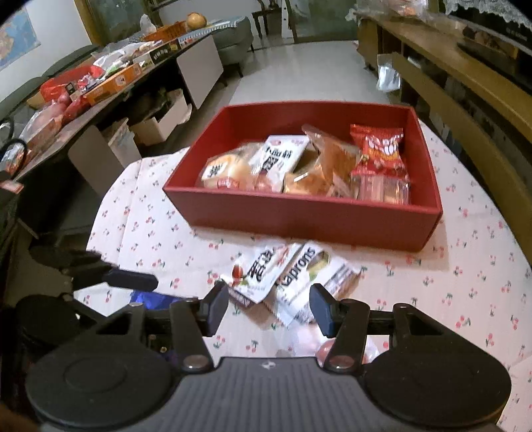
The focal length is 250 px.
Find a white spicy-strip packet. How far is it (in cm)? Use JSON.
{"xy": [315, 264], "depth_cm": 22.7}
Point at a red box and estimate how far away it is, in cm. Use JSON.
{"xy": [300, 216], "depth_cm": 23.0}
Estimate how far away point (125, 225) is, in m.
0.346
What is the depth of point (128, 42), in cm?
129.8
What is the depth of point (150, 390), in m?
0.041
